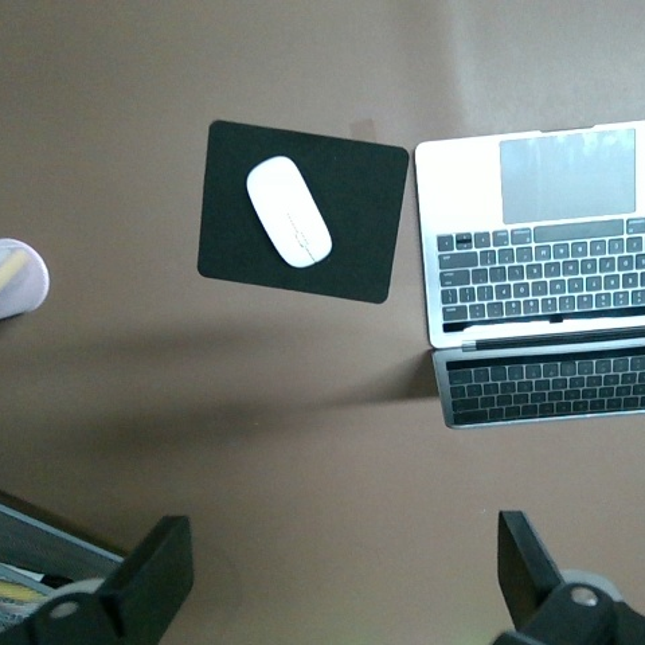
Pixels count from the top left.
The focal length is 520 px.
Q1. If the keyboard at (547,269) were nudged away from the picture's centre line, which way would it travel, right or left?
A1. right

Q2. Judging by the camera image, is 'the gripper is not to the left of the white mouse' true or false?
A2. true

